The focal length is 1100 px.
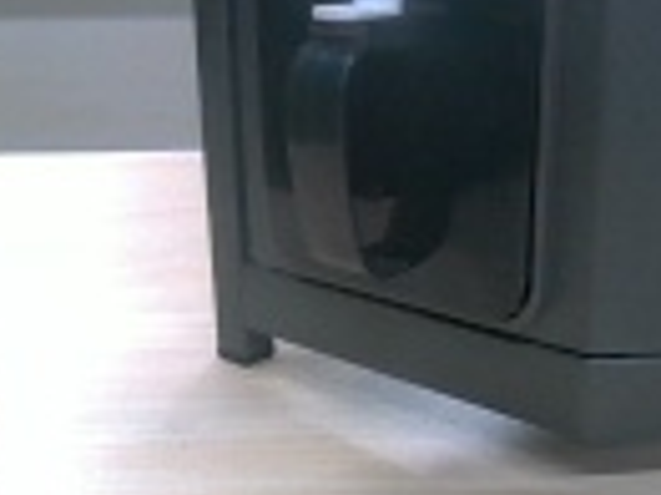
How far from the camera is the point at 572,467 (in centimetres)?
23.3

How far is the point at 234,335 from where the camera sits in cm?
28.5

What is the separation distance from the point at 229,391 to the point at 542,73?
0.390 feet

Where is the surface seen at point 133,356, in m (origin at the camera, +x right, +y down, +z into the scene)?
(-0.052, 0.029, 0.297)

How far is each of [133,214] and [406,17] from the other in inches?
9.24

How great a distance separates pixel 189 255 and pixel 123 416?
0.404ft

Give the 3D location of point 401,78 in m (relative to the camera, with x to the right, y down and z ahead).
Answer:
(0.014, -0.032, 0.210)

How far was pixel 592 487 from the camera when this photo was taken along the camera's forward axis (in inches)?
8.88

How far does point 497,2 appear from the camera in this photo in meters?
0.20

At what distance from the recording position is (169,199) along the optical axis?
0.45 meters

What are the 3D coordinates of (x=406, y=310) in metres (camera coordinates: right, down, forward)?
(0.017, 0.014, 0.241)

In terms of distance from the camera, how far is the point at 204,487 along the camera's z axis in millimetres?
230

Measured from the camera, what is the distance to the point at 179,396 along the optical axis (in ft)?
0.89

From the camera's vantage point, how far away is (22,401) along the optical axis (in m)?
0.27

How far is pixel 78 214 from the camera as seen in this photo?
42.8 centimetres
